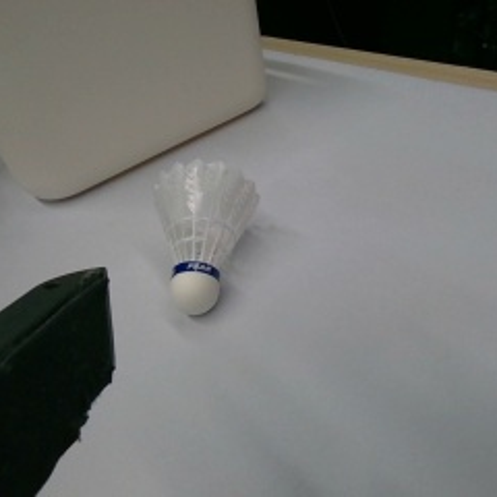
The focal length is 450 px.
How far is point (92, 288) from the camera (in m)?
0.070
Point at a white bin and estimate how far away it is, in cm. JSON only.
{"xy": [85, 81], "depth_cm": 31.9}
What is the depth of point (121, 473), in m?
0.181
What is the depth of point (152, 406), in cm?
20.2
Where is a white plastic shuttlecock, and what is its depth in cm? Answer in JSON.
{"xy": [203, 195], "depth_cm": 24.6}
